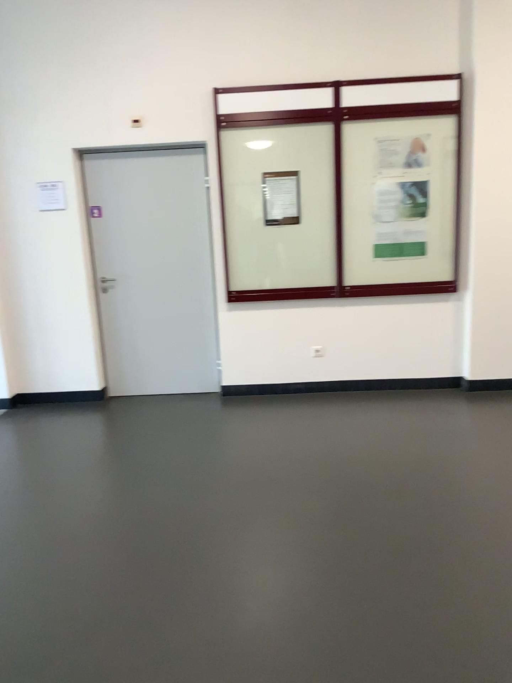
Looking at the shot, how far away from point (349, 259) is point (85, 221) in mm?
2139

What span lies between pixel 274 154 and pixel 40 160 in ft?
5.99

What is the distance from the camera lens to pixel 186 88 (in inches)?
168

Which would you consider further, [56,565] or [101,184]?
[101,184]

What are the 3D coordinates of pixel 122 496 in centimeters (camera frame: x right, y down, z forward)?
(-72, 84, 305)

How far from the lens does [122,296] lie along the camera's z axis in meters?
4.72

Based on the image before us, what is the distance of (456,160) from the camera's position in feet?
14.1

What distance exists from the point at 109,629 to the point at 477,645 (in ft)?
4.19

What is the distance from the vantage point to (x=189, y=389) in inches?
192

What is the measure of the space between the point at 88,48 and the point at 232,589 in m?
3.91

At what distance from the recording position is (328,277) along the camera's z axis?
14.8 ft

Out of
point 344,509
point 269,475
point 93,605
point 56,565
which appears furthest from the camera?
point 269,475

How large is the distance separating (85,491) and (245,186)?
252 centimetres

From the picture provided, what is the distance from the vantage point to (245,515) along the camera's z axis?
9.15ft

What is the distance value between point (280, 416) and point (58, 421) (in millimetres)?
1671

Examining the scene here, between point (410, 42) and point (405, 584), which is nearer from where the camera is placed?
point (405, 584)

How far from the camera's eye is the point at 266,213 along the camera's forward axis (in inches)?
174

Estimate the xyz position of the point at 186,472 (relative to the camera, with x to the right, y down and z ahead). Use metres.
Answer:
(-0.41, 0.77, 3.31)

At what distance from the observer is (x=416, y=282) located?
177 inches

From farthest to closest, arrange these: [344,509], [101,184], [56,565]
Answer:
[101,184] → [344,509] → [56,565]

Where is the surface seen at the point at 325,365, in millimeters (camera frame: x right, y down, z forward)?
(564, 215, 4688)

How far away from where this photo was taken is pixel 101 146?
4.37 metres

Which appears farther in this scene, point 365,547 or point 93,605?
point 365,547
